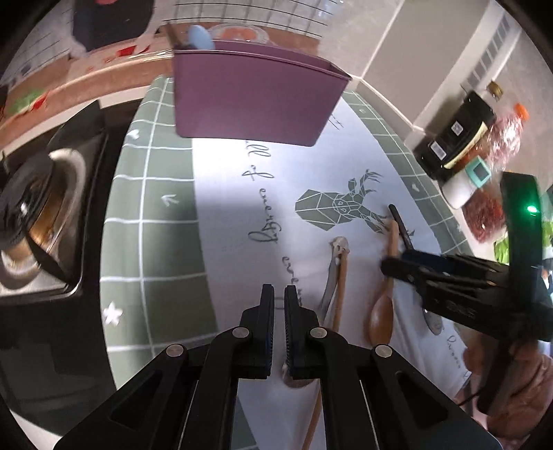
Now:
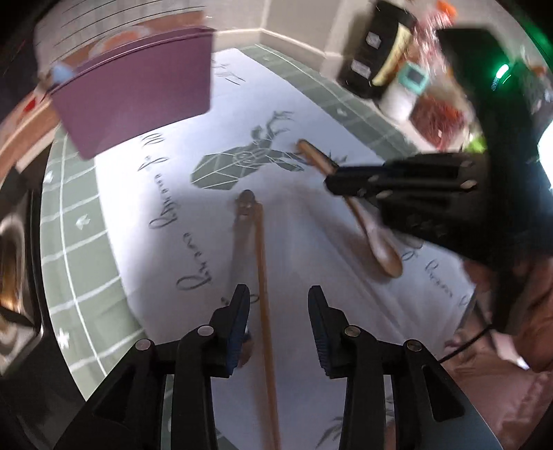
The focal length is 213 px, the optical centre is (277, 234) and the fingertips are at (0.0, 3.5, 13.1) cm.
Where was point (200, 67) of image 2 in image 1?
[324, 105]
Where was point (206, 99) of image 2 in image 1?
[316, 135]
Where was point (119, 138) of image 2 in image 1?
[223, 133]
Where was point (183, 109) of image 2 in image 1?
[293, 135]
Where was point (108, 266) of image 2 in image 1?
[193, 258]
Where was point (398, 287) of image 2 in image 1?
[425, 351]
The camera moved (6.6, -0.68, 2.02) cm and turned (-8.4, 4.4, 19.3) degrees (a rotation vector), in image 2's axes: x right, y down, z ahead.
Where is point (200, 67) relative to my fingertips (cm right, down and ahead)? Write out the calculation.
Same point in image 1: (324, 105)
Lens distortion: too large to triangulate
Depth ≈ 16.2 cm
Right of the camera ≈ -8.0 cm
Down from the camera ≈ -17.5 cm
From the fingertips = (right, down, depth) − fingertips = (-8.0, -17.5, 16.2) − (0.0, 3.5, 13.1) = (-8.0, -21.0, 3.1) cm
Would the fingertips close on that exact spot? no
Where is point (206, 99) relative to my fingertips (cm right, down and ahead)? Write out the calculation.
Same point in image 1: (316, 135)
Lens distortion: too large to triangulate
Depth ≈ 20.5 cm
Right of the camera ≈ -8.3 cm
Down from the camera ≈ -15.9 cm
From the fingertips = (right, down, depth) − fingertips = (-8.3, -15.9, 20.5) − (0.0, 3.5, 13.1) = (-8.3, -19.4, 7.4) cm
Would the fingertips close on that exact spot? no
